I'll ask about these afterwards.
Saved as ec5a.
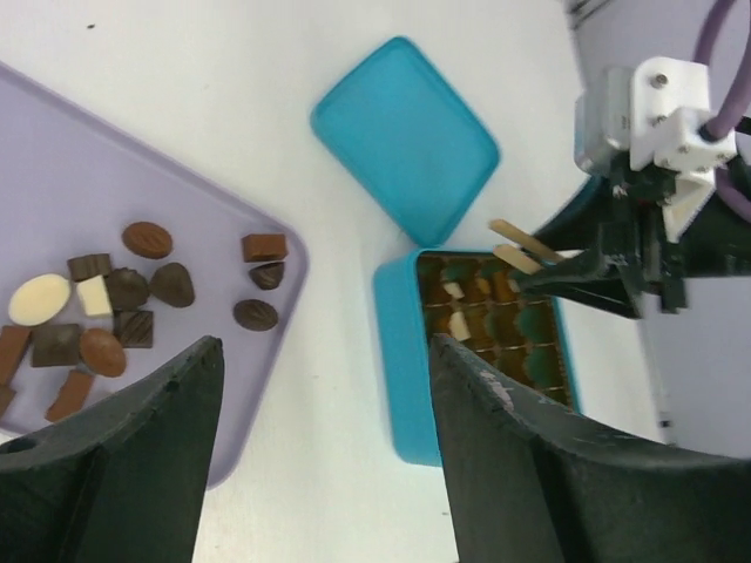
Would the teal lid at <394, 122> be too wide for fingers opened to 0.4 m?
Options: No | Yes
No
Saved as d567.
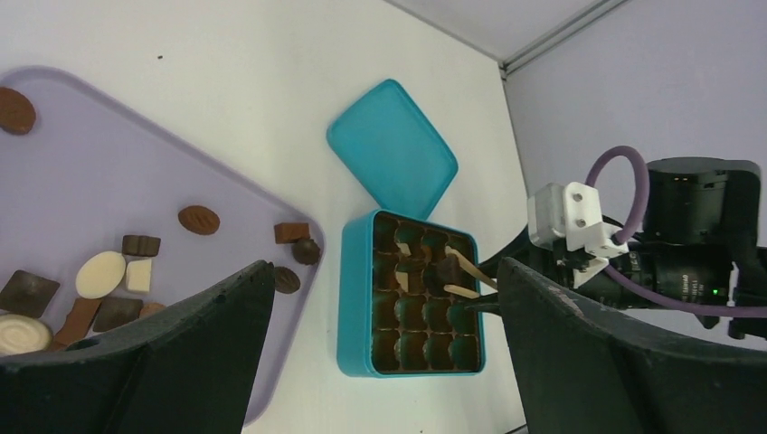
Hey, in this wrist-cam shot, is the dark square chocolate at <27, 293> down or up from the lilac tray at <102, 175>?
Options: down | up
down
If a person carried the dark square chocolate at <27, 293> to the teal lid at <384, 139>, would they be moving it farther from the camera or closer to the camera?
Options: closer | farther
farther
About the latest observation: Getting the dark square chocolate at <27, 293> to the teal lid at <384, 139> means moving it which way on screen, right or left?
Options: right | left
right
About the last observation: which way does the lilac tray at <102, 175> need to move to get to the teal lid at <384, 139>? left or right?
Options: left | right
right
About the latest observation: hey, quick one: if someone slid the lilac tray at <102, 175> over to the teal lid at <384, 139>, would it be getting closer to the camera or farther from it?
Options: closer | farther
farther
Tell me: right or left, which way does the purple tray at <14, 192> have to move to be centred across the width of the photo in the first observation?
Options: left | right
right
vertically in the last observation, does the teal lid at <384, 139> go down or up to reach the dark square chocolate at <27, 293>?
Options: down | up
down
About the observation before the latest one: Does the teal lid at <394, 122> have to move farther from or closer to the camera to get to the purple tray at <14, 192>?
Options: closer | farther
closer
